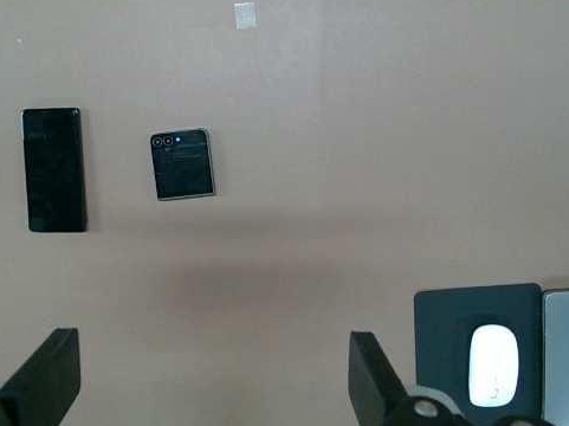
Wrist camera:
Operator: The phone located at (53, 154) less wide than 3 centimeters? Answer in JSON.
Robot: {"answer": false}
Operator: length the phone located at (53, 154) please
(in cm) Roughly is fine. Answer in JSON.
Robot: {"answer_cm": 16}
